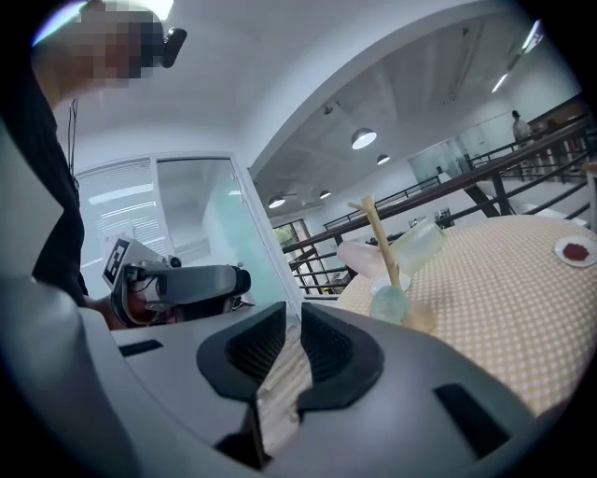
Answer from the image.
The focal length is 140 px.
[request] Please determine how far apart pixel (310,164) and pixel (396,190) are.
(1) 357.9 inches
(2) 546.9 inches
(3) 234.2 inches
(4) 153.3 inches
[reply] 4
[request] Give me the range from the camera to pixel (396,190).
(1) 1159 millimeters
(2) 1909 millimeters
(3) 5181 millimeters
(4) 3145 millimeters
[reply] 3
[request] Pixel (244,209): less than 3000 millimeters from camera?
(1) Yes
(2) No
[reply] 1
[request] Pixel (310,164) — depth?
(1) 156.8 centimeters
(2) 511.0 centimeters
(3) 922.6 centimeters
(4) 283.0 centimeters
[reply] 2
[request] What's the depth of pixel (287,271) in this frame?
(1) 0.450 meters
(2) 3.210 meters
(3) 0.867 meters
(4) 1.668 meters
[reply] 4
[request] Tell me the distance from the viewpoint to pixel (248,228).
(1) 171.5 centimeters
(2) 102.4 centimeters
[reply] 1
